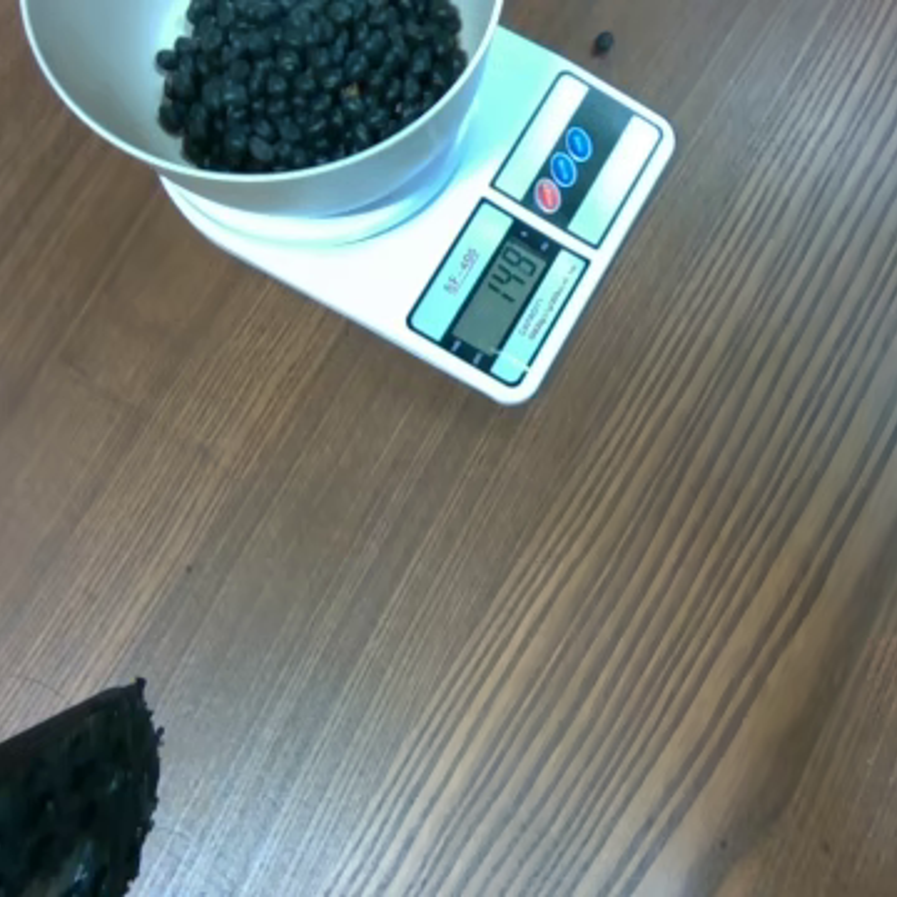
<question>How far apart sideways are the gripper tips and the bowl near (100, 113), and in what direction?</question>
<answer>Left: 15.5 cm.</answer>
<question>Is the scale near (546, 225) less than 14 cm from where the fingers end?</question>
<answer>No.</answer>
<question>Along the approach direction, how far must the gripper still advance to reach the bowl near (100, 113)?</question>
<answer>22.8 cm.</answer>
